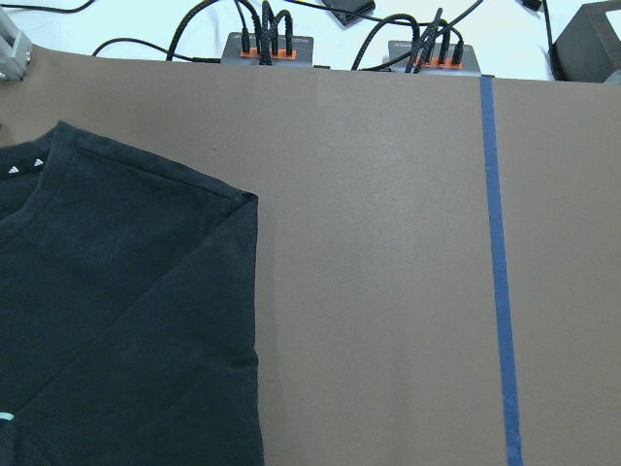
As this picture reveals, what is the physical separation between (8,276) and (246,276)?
16.6 cm

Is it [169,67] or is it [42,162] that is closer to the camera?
[42,162]

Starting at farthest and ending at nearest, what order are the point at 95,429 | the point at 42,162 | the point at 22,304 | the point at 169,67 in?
the point at 169,67 → the point at 42,162 → the point at 22,304 → the point at 95,429

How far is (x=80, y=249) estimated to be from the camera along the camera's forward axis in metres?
0.32

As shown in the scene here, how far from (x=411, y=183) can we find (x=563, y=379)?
0.17 m

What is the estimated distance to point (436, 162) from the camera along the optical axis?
0.35 meters

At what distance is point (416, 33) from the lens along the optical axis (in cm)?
44.2

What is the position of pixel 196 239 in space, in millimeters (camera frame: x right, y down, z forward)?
(-83, 6, 323)

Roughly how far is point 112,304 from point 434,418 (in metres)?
0.23

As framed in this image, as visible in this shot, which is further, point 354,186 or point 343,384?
point 354,186

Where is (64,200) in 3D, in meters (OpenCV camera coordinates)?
(-0.181, -0.023, 0.328)

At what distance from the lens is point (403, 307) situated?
1.028 feet

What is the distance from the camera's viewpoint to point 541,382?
0.981 feet

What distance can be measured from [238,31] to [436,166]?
0.985 feet

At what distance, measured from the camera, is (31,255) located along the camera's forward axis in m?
0.32

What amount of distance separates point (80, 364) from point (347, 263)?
7.53 inches

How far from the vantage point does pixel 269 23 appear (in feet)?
1.37

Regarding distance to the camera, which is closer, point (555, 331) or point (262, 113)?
point (555, 331)

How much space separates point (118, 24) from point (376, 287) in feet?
1.42

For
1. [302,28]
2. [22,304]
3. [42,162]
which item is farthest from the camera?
[302,28]

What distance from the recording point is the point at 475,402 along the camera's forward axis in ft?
0.96

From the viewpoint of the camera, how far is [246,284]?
1.007 ft

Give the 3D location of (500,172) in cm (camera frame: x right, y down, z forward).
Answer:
(14.6, -4.6, 34.9)
